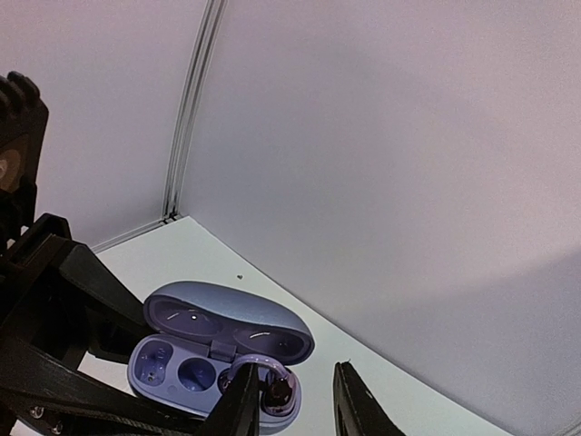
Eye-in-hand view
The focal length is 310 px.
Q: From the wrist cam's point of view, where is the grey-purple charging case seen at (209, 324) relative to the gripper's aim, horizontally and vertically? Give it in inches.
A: left 1.1, up 0.5
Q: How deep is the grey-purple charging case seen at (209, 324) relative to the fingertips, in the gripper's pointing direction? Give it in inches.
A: 0.4
